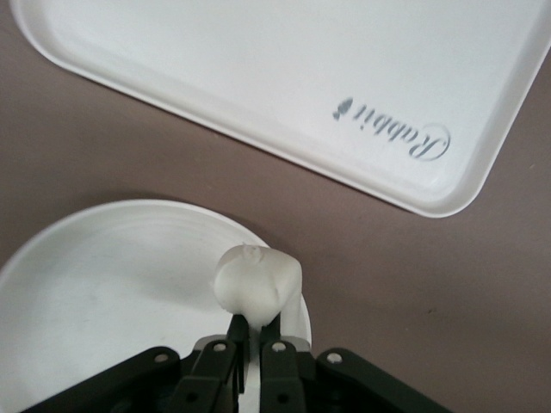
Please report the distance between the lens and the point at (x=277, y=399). 0.085 m
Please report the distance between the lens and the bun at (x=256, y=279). 0.147 m
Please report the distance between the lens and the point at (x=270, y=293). 0.143 m
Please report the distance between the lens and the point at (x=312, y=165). 0.214 m
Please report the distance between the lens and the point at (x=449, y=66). 0.220 m
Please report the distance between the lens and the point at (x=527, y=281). 0.263 m
